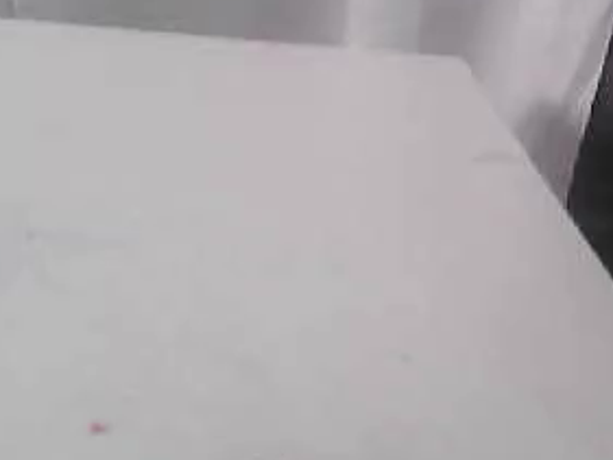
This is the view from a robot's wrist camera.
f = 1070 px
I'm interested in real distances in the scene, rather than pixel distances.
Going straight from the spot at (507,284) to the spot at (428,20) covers 32.4 centimeters.
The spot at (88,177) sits 56.4 centimeters from the camera.
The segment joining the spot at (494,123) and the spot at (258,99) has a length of 14.5 centimeters.
